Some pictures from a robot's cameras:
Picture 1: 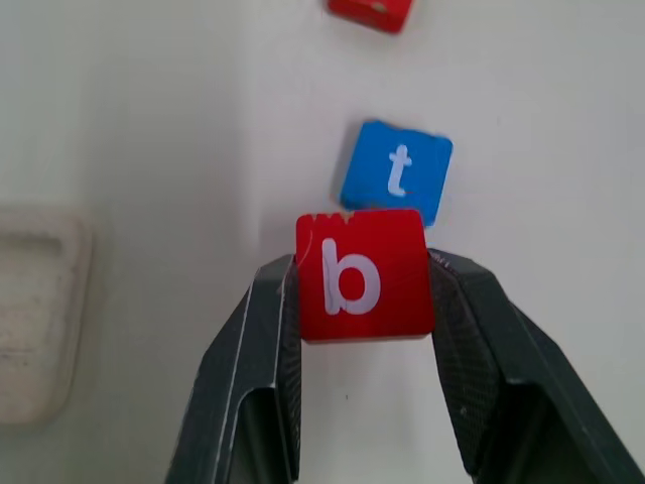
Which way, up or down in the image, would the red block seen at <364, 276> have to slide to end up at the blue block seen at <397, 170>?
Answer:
Up
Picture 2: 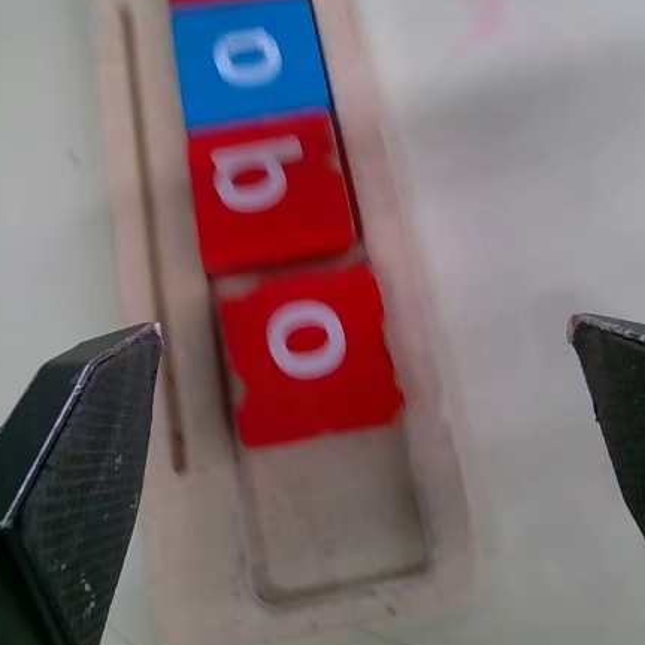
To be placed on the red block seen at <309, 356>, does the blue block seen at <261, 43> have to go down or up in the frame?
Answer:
Down
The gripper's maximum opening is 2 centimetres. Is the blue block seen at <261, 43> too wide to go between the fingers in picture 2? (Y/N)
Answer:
Y
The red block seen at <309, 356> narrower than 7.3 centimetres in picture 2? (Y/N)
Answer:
Y
